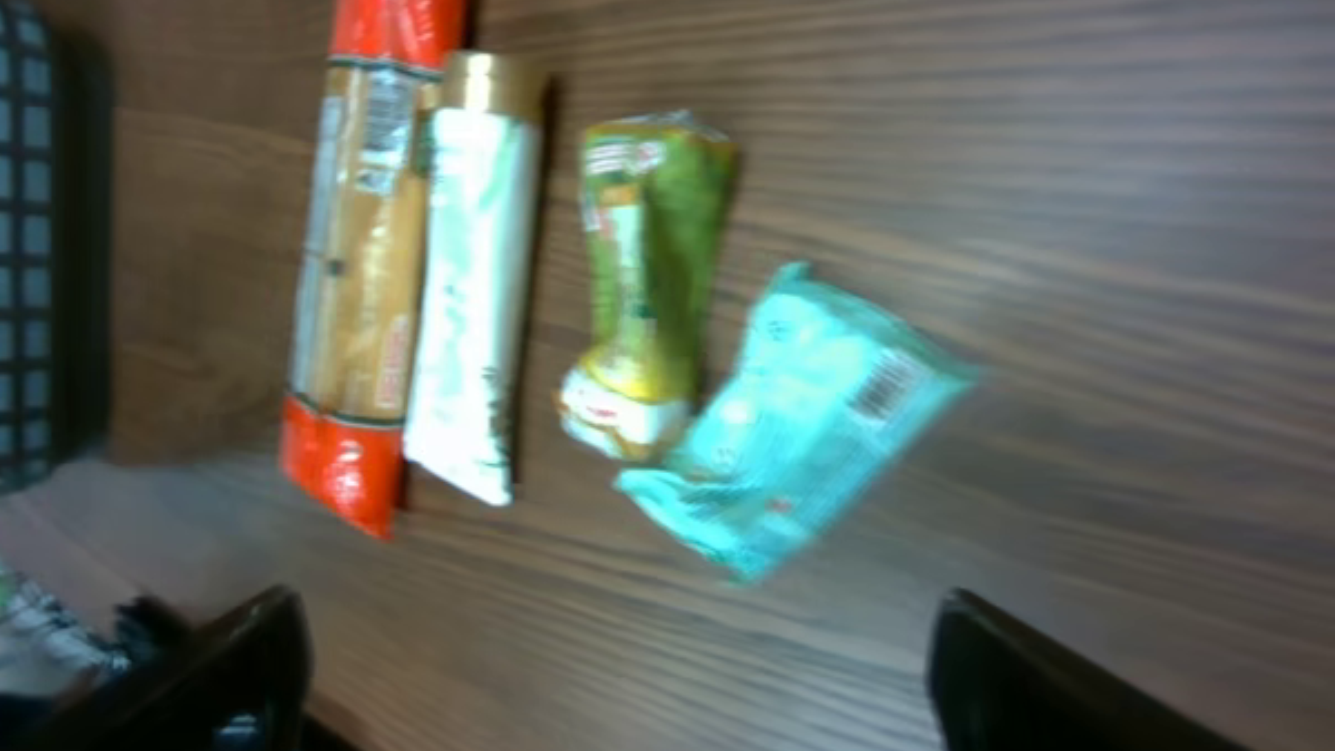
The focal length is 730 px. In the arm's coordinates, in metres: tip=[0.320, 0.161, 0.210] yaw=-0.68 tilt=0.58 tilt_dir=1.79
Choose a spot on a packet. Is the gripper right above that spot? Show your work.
Packet: pixel (658, 161)
Going straight down, the gripper lands at: (860, 419)
Error right in the picture ≈ -0.072 m
Error up in the picture ≈ 0.096 m
Picture right, in the arm's axes = (cos(yaw), sin(yaw)) = (cos(-0.68), sin(-0.68)) = (0.778, -0.629)
Picture up, in the arm's axes = (-sin(yaw), cos(yaw)) = (0.629, 0.778)
Move = error right × picture right + error up × picture up = -0.072 × (0.778, -0.629) + 0.096 × (0.629, 0.778) = (0.004, 0.120) m
Goal = tip + move = (0.320, 0.161) + (0.004, 0.120) = (0.324, 0.281) m
Length of the move = √(0.004² + 0.120²) = 0.120 m
Lined up (within 0.02 m)? 0.120 ≥ 0.02, so no
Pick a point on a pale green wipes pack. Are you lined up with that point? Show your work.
Pale green wipes pack: pixel (841, 386)
Going straight down, the gripper lands at: (860, 419)
Error right in the picture ≈ -0.008 m
Error up in the picture ≈ 0.012 m
Picture right, in the arm's axes = (cos(yaw), sin(yaw)) = (cos(-0.68), sin(-0.68)) = (0.778, -0.629)
Picture up, in the arm's axes = (-sin(yaw), cos(yaw)) = (0.629, 0.778)
Move = error right × picture right + error up × picture up = -0.008 × (0.778, -0.629) + 0.012 × (0.629, 0.778) = (0.001, 0.014) m
Goal = tip + move = (0.320, 0.161) + (0.001, 0.014) = (0.321, 0.175) m
Length of the move = √(0.001² + 0.014²) = 0.014 m
Lined up (within 0.02 m)? 0.014 < 0.02, so yes
